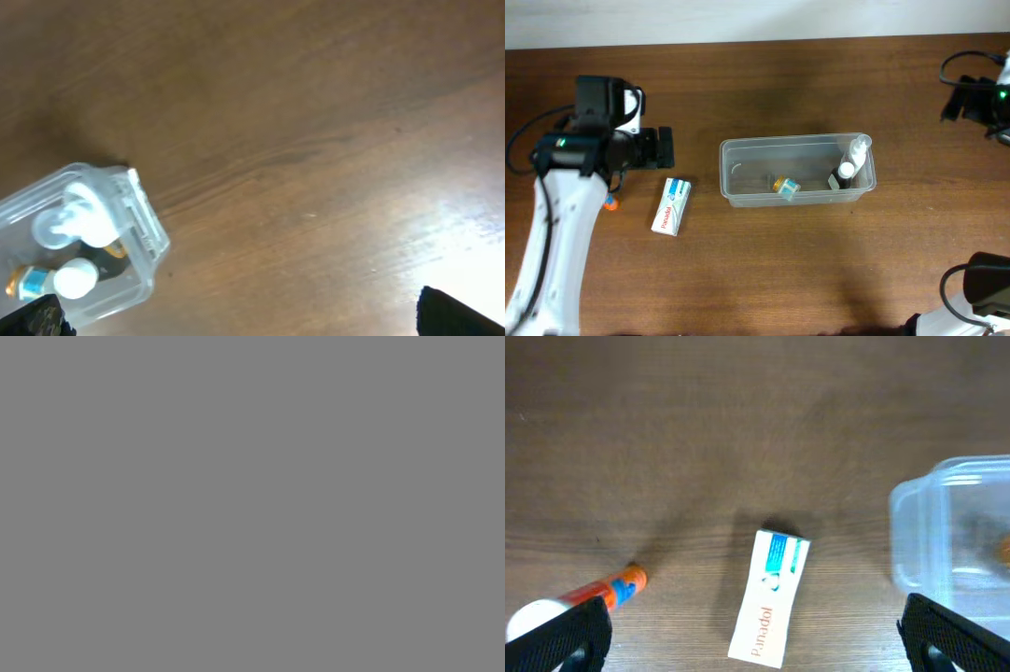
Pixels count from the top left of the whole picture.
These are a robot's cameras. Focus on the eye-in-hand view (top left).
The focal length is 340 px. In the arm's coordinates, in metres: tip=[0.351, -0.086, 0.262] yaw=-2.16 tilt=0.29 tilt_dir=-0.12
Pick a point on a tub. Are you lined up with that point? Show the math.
Tub: at (147, 226)
Going straight down, the gripper lands at: (262, 176)
Error right in the picture ≈ -0.112 m
Error up in the picture ≈ -0.046 m
Picture right, in the arm's axes = (cos(yaw), sin(yaw)) = (cos(-2.16), sin(-2.16)) = (-0.556, -0.831)
Picture up, in the arm's axes = (-sin(yaw), cos(yaw)) = (0.831, -0.556)
Move = error right × picture right + error up × picture up = -0.112 × (-0.556, -0.831) + (-0.046) × (0.831, -0.556) = (0.024, 0.119) m
Target = tip + move = (0.351, -0.086) + (0.024, 0.119) = (0.375, 0.033) m
Distance to move = √(0.024² + 0.119²) = 0.121 m
Lined up (within 0.02 m)? 0.121 ≥ 0.02, so no
